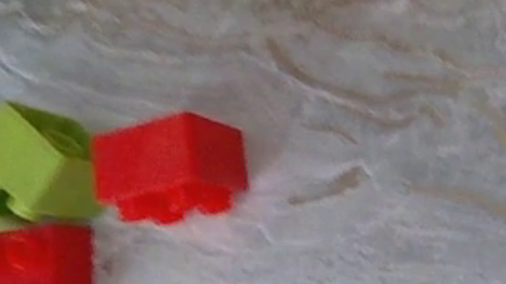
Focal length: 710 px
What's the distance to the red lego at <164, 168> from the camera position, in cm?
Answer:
18.6
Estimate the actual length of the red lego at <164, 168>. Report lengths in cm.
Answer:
4.2
